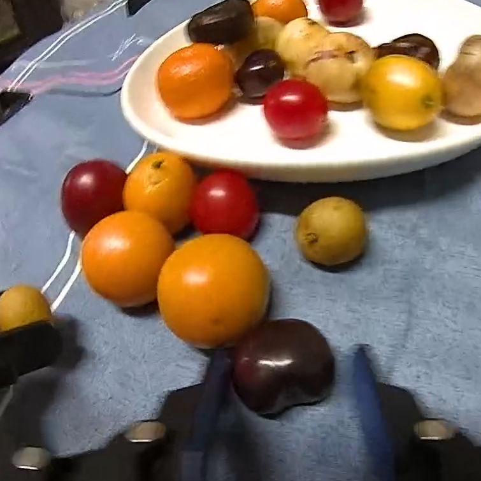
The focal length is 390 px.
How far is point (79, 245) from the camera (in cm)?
18.0
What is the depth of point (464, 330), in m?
0.125
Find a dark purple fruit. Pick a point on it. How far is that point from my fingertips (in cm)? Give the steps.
Where the fingertips would meet: at (293, 366), depth ≈ 12.9 cm
Dark purple fruit: at (282, 365), depth ≈ 10.9 cm
Forward = object depth - fingertip depth = 10.9 - 12.9 = -2.0 cm
Right of the fingertips ≈ -0.3 cm
Down from the fingertips ≈ -0.6 cm
Total distance = sqrt(forward^2 + right^2 + down^2) = sqrt((-2.0)^2 + (-0.3)^2 + (-0.6)^2) = 2.1 cm
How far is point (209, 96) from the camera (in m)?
0.199
